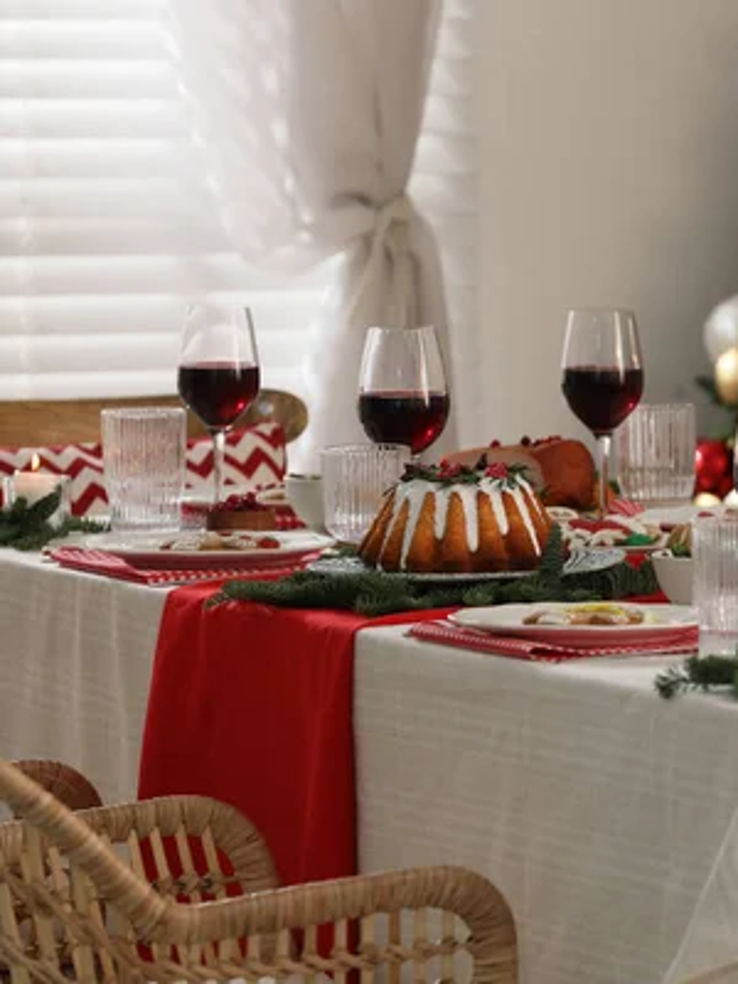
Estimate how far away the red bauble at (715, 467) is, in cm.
746.7
